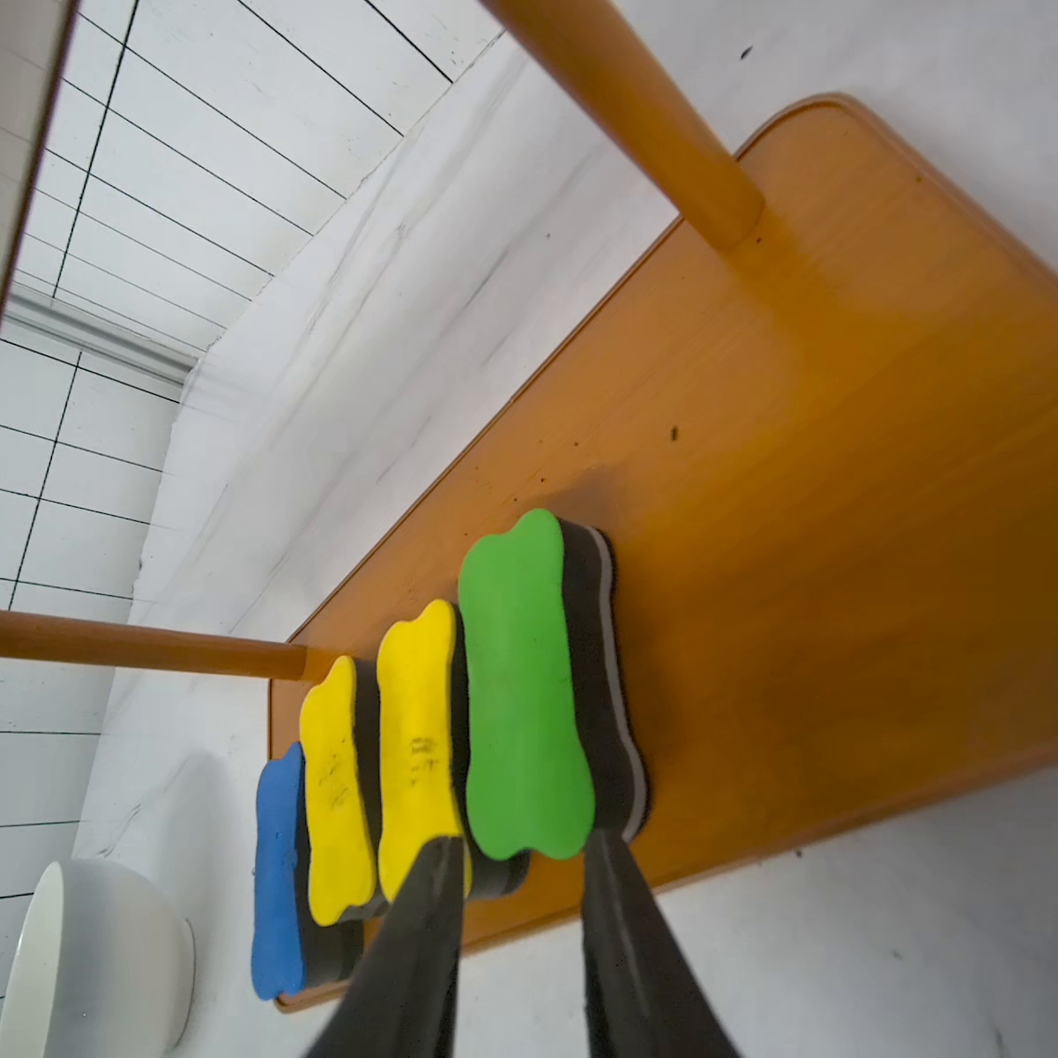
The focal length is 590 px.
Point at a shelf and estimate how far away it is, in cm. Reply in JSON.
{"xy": [934, 457], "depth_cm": 10.6}
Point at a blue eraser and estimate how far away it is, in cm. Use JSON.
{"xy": [276, 871], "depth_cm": 20.1}
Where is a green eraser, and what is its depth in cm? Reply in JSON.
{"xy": [527, 686], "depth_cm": 13.6}
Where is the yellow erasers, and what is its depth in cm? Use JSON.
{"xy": [420, 733], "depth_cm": 16.1}
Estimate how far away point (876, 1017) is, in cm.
9.8
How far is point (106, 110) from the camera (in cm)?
39.7
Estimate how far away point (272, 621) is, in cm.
33.5
